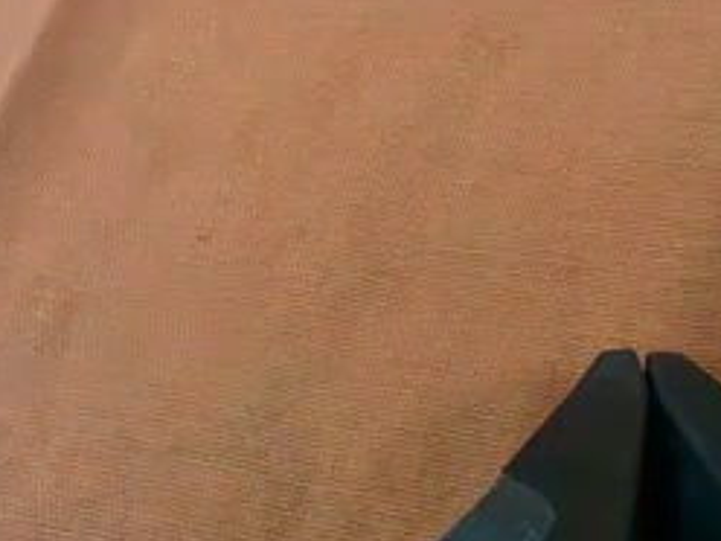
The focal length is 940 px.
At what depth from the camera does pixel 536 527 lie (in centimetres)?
6.5

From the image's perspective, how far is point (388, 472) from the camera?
12.9 centimetres

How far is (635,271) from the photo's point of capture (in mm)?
128

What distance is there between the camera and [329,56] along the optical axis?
6.24 inches

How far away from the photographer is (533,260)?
13.4 centimetres

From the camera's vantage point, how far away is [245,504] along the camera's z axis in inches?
5.32

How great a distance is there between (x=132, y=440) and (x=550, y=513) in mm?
91

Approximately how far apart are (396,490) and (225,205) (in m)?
0.05

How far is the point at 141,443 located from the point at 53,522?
16 mm

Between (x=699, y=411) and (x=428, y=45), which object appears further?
(x=428, y=45)

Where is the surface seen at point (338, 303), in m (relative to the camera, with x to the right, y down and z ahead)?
(-0.003, 0.005, 0.142)

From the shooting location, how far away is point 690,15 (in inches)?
5.51

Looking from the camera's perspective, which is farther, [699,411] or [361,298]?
[361,298]

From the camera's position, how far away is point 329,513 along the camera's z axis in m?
0.13

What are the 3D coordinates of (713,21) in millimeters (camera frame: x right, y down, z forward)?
(55, -39, 138)

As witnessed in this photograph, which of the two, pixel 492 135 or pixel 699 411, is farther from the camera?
pixel 492 135

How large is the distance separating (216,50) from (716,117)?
84 mm

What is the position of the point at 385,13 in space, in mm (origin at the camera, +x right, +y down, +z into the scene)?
(5, -43, 158)

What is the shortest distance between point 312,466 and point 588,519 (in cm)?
7.2

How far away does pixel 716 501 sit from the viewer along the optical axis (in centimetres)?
6.9
